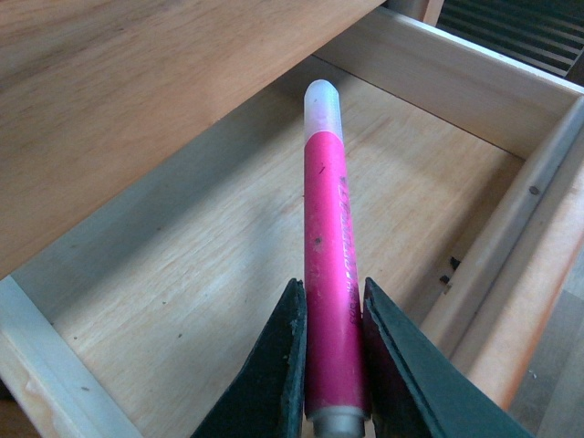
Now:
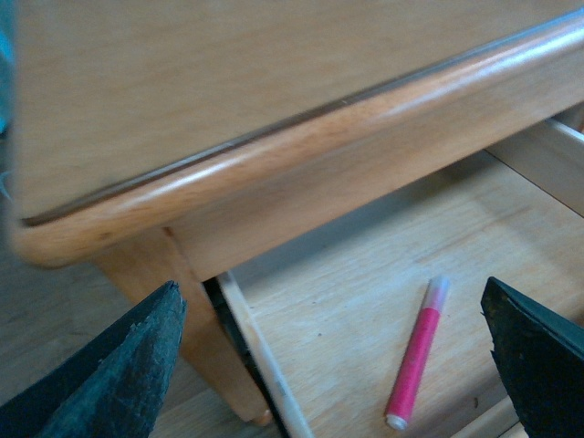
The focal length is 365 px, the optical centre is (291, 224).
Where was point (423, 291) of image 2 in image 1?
[297, 246]
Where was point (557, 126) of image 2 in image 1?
[397, 18]
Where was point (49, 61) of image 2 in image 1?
out of view
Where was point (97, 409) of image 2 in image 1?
on the gripper
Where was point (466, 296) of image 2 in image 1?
hidden
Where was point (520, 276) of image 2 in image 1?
[396, 199]
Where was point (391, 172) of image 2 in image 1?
[193, 98]
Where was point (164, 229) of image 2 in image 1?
out of view
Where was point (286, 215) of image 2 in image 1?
[15, 207]
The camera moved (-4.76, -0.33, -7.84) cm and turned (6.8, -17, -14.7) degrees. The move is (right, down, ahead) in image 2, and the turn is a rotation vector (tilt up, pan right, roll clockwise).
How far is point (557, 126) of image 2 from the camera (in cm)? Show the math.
Same point in image 1: (397, 18)
Lens distortion: small
Corrected for the turn = (397, 18) rotated by (-6.8, 17, 14.7) degrees = (570, 94)
Disparity in y = 94 - 126 = -32 px
Pixels from centre = 94 - 224 = -130 px
Depth = (focal length * move down - pixels from centre * move ahead) / disparity = (365 * (-0.33) - (-130) * (-7.84)) / (-32) = (-120.45 - 1019.2) / (-32) = -1139.65 / (-32) = 35.6 cm
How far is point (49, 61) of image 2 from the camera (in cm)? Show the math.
Same point in image 1: out of view, so can't triangulate
Depth ~ 24.4 cm
